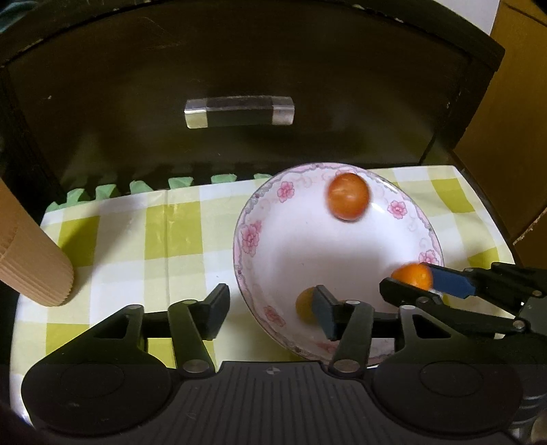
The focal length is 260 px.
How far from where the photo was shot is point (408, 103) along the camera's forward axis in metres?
0.210

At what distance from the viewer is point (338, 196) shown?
0.223 metres

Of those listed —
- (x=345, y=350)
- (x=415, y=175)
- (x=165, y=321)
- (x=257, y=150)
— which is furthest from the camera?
(x=415, y=175)

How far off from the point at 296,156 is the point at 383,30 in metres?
0.156

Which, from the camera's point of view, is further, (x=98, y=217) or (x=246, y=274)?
(x=98, y=217)

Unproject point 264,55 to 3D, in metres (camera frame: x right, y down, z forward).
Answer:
(-0.007, -0.137, 0.165)

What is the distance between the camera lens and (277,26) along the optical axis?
14.4cm

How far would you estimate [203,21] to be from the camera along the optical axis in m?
0.132

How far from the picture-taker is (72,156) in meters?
0.200

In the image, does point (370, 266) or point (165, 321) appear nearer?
point (165, 321)

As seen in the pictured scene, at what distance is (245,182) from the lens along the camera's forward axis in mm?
259

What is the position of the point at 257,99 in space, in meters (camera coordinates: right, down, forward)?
(-0.013, -0.110, 0.193)

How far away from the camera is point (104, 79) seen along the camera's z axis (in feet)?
0.488

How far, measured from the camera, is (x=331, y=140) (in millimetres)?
246

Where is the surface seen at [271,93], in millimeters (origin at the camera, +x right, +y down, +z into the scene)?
(-1, -118, 195)

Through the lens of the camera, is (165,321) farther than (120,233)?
No

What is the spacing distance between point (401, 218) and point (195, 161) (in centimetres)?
21.4

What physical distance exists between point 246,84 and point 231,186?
0.346ft

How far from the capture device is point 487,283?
0.408ft

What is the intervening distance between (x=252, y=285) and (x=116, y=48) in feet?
0.702

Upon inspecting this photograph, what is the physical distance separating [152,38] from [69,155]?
154 millimetres

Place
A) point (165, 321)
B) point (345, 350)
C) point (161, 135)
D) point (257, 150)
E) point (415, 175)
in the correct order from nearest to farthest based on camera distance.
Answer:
1. point (345, 350)
2. point (165, 321)
3. point (161, 135)
4. point (257, 150)
5. point (415, 175)

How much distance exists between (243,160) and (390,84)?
0.543ft
